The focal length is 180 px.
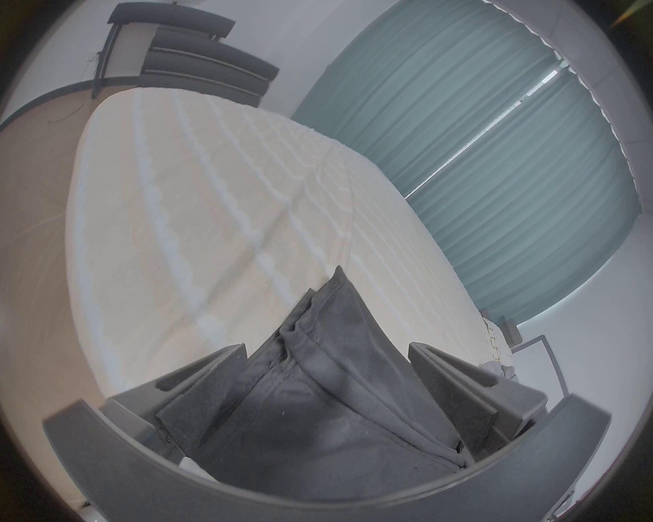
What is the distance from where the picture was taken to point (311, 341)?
146 millimetres

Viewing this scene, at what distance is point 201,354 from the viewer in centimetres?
9.6

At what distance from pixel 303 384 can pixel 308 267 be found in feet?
0.411

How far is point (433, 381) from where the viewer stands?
2.42 inches

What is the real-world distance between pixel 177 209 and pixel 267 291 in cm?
11.8

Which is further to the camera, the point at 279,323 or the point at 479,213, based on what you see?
the point at 479,213

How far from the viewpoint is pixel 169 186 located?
0.134 m

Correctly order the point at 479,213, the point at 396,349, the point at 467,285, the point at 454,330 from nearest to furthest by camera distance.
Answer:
the point at 396,349, the point at 454,330, the point at 479,213, the point at 467,285

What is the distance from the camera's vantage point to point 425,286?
0.441m

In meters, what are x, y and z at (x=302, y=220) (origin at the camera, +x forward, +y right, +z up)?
(0.246, -0.032, 0.058)

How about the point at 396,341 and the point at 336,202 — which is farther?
the point at 336,202

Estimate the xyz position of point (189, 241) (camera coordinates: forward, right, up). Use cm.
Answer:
(12.8, -11.7, 1.7)

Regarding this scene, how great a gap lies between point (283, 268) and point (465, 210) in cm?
162.3

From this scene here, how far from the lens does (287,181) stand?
277 millimetres

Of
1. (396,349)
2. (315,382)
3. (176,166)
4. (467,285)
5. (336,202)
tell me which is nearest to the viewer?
(315,382)

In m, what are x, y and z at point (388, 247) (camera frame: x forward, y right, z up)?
(0.405, 0.151, 0.034)

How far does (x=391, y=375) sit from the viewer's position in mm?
174

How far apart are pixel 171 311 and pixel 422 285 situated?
0.500 metres

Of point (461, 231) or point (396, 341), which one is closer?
point (396, 341)

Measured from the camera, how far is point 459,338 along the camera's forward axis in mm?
438

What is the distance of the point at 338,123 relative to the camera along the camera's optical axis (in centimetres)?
154.2

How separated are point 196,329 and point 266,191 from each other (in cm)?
19.2

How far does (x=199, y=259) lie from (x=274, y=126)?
0.423 m
